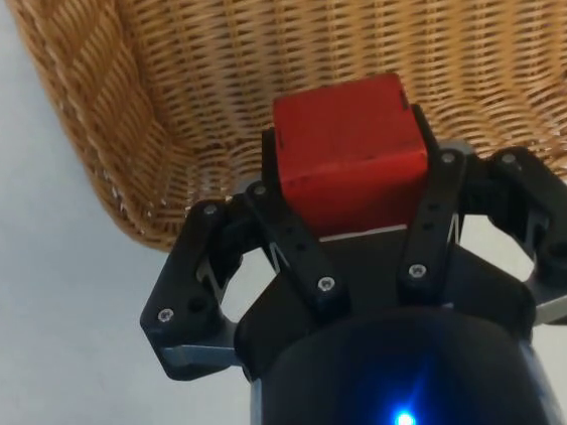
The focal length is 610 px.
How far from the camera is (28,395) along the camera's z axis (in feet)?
1.690

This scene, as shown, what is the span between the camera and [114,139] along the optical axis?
30.1 centimetres

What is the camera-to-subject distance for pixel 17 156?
364 millimetres

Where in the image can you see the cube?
(349,152)

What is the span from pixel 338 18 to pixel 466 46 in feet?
0.236

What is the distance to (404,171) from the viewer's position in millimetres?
176

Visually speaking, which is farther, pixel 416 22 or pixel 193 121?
pixel 193 121

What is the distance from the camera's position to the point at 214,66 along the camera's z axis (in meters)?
0.323

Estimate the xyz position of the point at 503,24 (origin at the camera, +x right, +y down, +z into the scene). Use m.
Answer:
(0.114, -0.097, 0.325)

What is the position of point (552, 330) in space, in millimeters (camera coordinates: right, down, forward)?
(227, 100, 525)

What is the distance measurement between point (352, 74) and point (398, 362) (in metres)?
0.246

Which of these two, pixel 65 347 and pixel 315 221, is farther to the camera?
pixel 65 347

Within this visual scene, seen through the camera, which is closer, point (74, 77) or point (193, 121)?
point (74, 77)

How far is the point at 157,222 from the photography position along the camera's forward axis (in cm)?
32.8

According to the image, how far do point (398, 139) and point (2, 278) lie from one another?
13.51 inches

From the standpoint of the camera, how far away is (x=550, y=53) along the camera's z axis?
337 millimetres

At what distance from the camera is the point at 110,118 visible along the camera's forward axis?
0.971 feet

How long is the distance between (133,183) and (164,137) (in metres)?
0.039
